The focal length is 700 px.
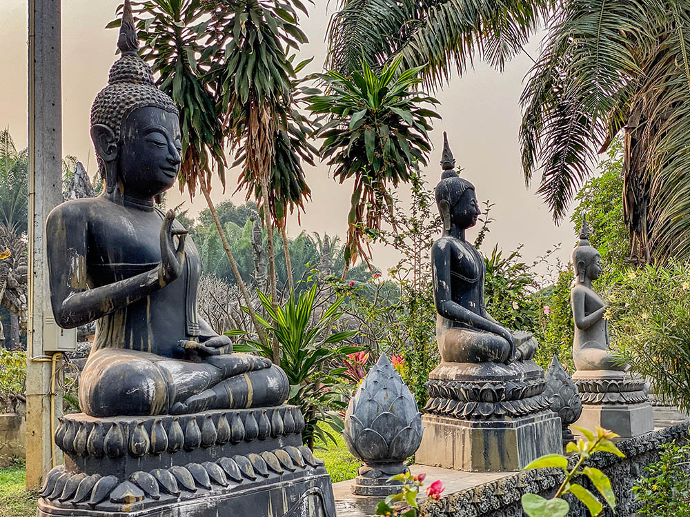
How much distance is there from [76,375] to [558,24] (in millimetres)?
7352

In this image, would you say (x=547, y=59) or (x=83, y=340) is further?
(x=83, y=340)

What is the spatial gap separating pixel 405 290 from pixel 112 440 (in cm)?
486

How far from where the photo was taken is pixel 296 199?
27.9 feet

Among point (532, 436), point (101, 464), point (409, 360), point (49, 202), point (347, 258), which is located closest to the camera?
point (101, 464)

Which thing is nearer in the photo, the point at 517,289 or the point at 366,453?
the point at 366,453

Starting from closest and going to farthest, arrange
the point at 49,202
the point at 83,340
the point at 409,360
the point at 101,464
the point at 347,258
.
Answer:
the point at 101,464 < the point at 49,202 < the point at 409,360 < the point at 347,258 < the point at 83,340

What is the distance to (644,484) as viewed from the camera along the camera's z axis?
4969 mm

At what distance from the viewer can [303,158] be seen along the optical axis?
8.63m

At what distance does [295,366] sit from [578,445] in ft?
15.6

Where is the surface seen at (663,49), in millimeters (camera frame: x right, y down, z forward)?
(4038, -2647, 8875)

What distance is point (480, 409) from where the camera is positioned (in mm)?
4438

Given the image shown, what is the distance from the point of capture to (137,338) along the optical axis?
8.80 feet

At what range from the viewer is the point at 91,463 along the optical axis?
2.37m

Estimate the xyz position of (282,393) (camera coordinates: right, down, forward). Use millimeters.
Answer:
(-259, 559, 2898)

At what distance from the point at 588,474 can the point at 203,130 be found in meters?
7.00

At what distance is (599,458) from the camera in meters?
5.12

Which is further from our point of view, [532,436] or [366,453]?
[532,436]

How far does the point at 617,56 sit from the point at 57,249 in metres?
6.86

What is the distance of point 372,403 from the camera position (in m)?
3.58

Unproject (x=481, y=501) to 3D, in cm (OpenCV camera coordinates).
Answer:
(75, 133, 382)

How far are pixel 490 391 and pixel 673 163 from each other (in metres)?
5.03

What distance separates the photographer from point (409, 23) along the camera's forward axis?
10.1 metres
